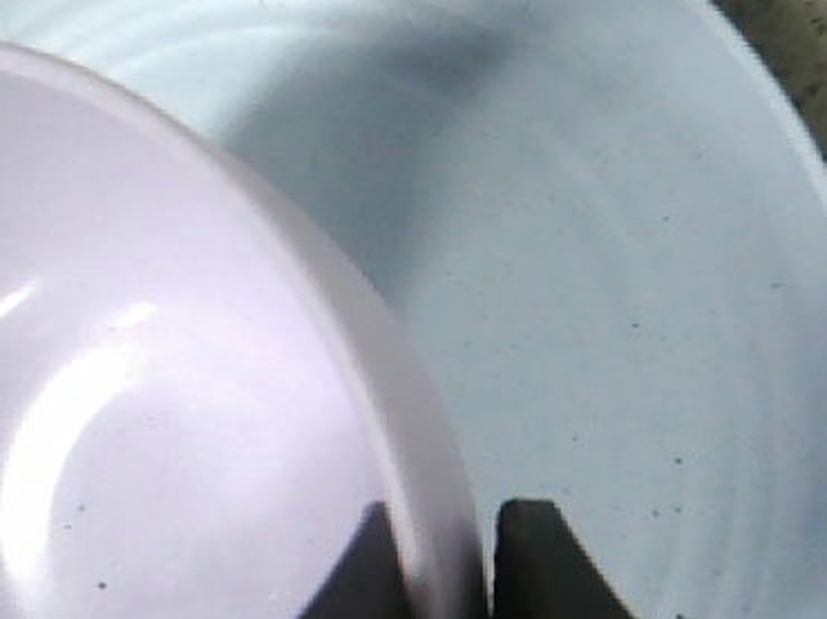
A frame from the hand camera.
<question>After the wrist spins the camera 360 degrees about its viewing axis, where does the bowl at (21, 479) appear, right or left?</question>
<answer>left</answer>
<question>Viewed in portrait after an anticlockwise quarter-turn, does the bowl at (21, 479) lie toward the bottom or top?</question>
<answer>bottom</answer>
